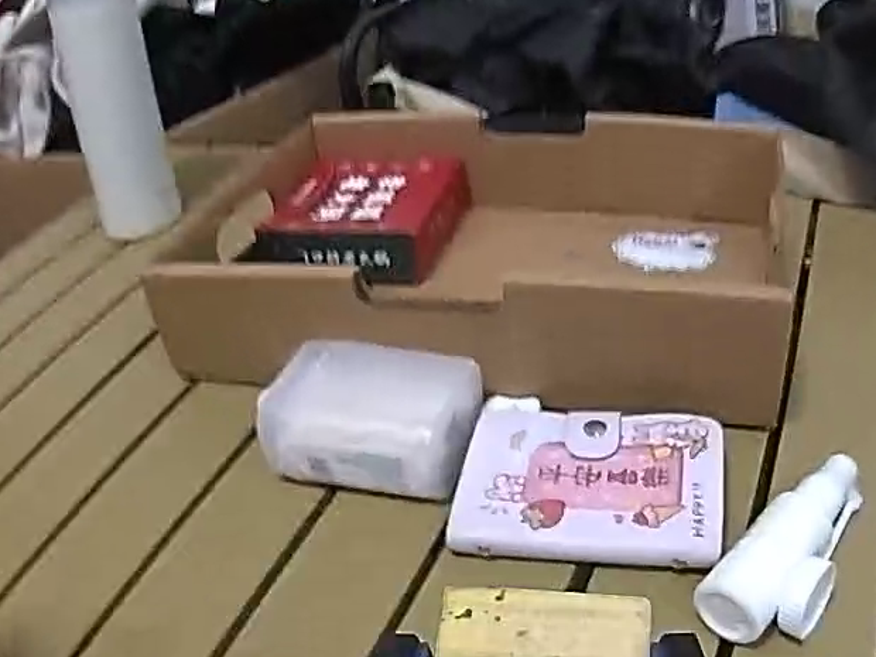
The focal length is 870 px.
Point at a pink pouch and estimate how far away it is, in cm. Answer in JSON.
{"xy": [587, 486], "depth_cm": 33.9}
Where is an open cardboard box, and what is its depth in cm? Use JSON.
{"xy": [478, 310], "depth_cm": 37.4}
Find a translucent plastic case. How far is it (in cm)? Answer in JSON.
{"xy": [372, 418], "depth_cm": 35.4}
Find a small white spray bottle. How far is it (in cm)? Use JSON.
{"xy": [777, 567], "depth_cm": 29.6}
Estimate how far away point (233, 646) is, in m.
0.309
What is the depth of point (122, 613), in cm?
32.1
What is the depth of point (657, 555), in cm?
31.8
